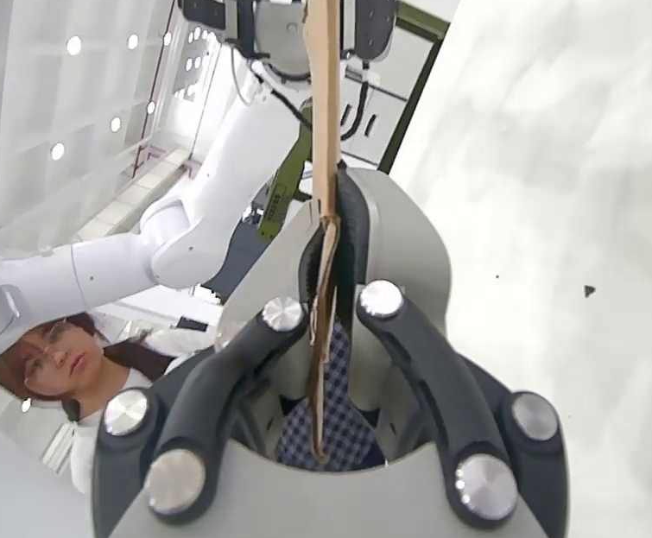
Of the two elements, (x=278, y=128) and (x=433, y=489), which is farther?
(x=278, y=128)

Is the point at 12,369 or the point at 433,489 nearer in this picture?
the point at 433,489

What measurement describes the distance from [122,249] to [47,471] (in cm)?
25.4

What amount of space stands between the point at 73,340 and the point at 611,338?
2.920 feet

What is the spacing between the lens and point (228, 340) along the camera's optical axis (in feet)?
0.28

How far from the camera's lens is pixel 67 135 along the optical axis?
518.8cm

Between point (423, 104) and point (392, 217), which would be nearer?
point (392, 217)

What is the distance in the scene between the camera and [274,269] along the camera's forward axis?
3.99 inches

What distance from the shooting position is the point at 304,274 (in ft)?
0.33

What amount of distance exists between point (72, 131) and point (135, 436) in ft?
20.84

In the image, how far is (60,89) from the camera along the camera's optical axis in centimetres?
467.7

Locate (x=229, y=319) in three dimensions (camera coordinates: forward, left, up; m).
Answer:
(0.091, 0.020, -0.010)

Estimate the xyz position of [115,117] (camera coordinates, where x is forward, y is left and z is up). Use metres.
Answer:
(5.887, 3.104, 2.202)

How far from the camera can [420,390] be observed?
0.246 ft

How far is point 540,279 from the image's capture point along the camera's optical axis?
282 mm

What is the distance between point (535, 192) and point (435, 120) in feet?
0.87

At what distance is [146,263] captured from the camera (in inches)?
21.98

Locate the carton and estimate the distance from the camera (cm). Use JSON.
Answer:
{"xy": [322, 43], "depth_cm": 10.5}
